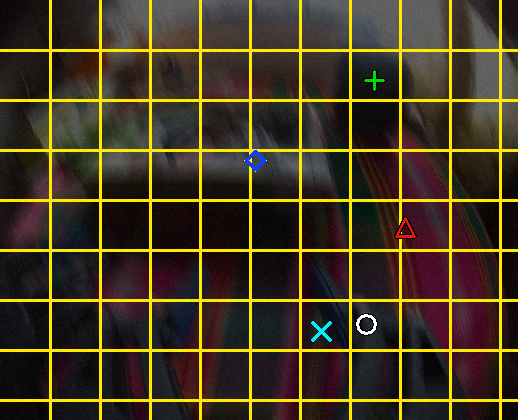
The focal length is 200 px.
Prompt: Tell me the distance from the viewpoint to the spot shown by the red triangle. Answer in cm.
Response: About 14.5cm.

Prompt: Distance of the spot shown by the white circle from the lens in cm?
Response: About 6.1cm.

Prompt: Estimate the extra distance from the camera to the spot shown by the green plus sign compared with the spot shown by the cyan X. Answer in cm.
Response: About 7.3cm.

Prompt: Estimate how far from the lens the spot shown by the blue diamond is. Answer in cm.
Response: About 19.4cm.

